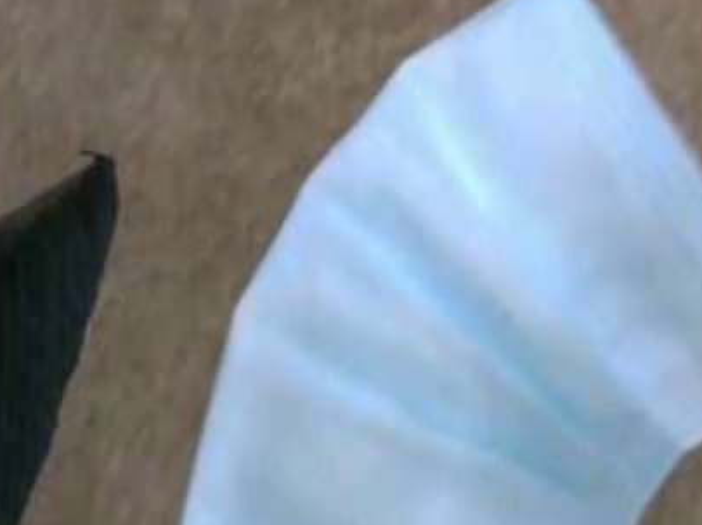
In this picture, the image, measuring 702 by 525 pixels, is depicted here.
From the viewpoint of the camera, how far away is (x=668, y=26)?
20.0cm

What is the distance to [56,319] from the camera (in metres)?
0.108

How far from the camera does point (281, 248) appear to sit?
0.606 ft

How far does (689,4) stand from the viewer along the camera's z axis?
20.0 cm

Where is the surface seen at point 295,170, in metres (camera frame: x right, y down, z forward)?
(-0.013, -0.016, 0.197)

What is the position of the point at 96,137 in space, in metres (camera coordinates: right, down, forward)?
(-0.060, -0.022, 0.200)

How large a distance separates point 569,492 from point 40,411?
0.358 ft

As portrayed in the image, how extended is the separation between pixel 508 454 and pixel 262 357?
0.178 feet

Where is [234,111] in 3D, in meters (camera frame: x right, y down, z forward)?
(-0.027, -0.027, 0.200)

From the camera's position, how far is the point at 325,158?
0.198 metres

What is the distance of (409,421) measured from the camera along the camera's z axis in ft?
0.581

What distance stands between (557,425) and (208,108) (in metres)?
0.097

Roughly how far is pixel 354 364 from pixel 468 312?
26 mm

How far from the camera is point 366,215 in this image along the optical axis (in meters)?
0.180

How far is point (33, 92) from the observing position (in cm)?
20.2

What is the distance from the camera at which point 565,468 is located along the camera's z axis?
0.564 ft
